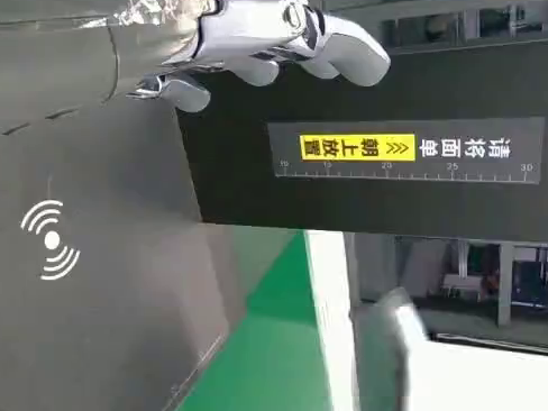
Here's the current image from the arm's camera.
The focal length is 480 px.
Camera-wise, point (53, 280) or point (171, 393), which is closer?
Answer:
Looking at point (53, 280) and point (171, 393), what sits nearer the lens is point (53, 280).
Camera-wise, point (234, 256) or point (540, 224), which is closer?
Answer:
Looking at point (234, 256) and point (540, 224), what sits nearer the lens is point (540, 224).
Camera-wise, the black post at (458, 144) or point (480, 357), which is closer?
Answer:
Looking at the black post at (458, 144) and point (480, 357), what sits nearer the lens is the black post at (458, 144).
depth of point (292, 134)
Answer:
Judging by eye, point (292, 134) is 15.8 inches from the camera.
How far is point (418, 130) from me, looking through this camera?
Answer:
The range from the camera to point (418, 130) is 14.1 inches.
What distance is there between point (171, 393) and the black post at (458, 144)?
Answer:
The estimated distance from the black post at (458, 144) to point (171, 393) is 13.1 inches.
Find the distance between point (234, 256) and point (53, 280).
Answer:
Point (234, 256) and point (53, 280) are 10.5 inches apart.
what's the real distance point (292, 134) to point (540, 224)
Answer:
Measured in 3D, the distance from point (292, 134) to point (540, 224) is 7.9 inches.
